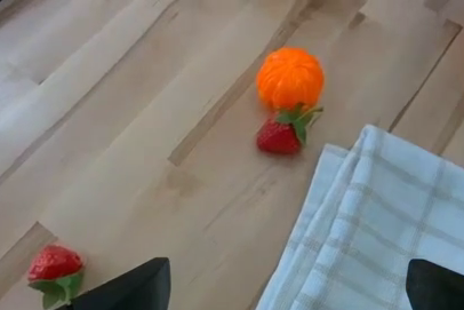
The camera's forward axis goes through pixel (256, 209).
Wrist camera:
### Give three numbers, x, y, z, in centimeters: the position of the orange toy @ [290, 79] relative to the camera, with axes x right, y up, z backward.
[2.6, 9.8, -27.8]

